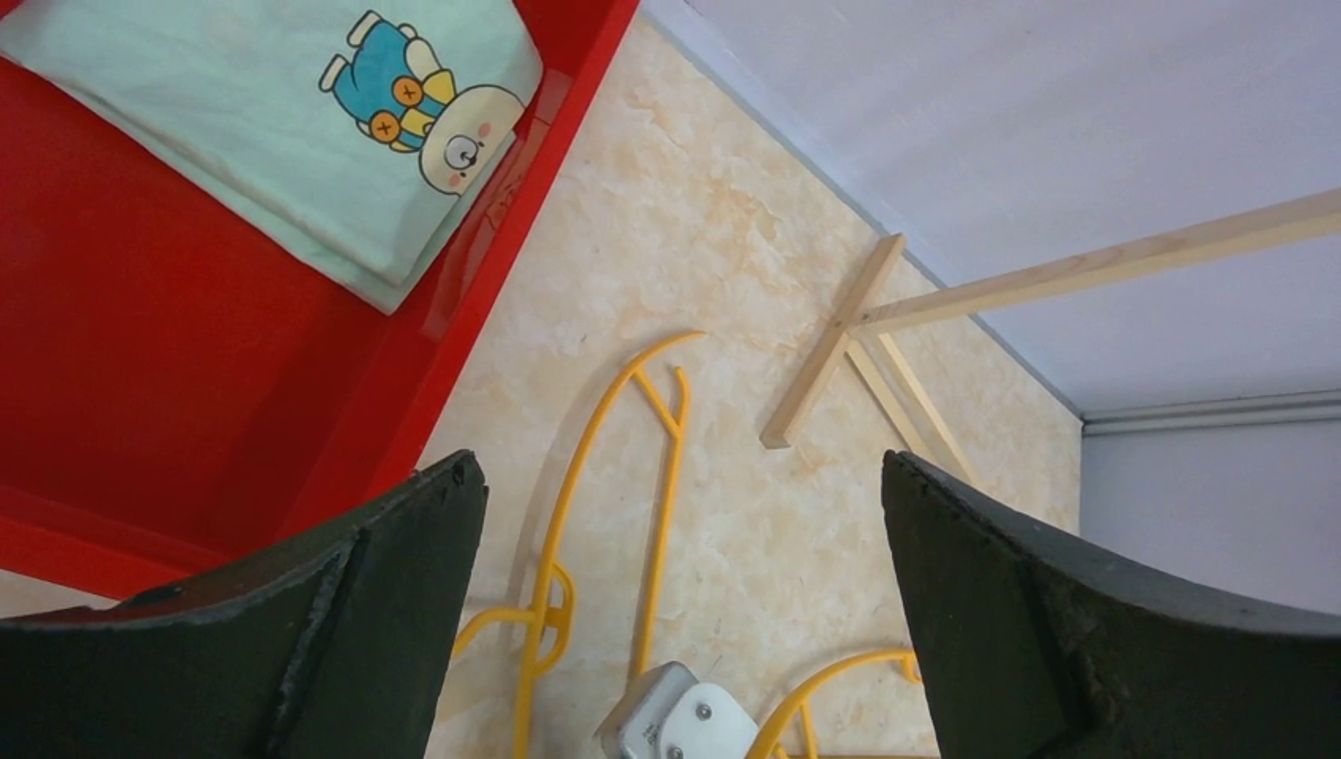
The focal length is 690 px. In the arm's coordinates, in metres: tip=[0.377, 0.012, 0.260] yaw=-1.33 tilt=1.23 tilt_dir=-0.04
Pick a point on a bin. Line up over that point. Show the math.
Bin: at (506, 253)
Spot straight below the gripper: (374, 517)
Error right in the picture ≈ 0.024 m
Error up in the picture ≈ 0.118 m
Picture right, in the arm's axes = (cos(yaw), sin(yaw)) = (cos(-1.33), sin(-1.33)) = (0.238, -0.971)
Picture up, in the arm's axes = (-sin(yaw), cos(yaw)) = (0.971, 0.238)
Move = error right * picture right + error up * picture up = 0.024 * (0.238, -0.971) + 0.118 * (0.971, 0.238) = (0.120, 0.005) m
Goal = tip + move = (0.377, 0.012) + (0.120, 0.005) = (0.497, 0.017) m
Distance to move = sqrt(0.120^2 + 0.005^2) = 0.120 m
Lined up to begin with (within 0.02 m)? 0.120 >= 0.02, so no
